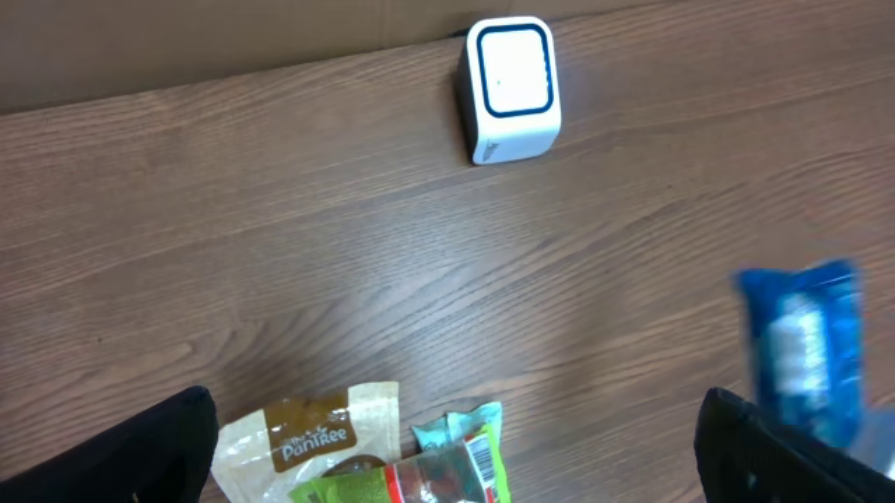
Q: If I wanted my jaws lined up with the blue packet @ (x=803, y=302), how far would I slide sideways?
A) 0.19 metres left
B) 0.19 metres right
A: B)
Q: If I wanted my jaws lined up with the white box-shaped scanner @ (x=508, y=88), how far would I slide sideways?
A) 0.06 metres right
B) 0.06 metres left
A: A)
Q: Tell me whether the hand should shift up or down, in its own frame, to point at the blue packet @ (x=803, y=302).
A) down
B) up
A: A)
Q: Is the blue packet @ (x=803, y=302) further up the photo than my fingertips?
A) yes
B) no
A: A)
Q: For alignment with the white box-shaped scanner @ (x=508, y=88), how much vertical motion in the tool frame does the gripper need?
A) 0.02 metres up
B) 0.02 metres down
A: A)
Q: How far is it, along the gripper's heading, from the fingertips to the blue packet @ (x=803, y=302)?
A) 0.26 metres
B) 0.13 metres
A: B)
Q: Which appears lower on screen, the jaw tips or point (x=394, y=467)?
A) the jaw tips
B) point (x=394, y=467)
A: B)
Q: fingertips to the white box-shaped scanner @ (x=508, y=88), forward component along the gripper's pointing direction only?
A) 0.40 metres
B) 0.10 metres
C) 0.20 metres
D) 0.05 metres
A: A)
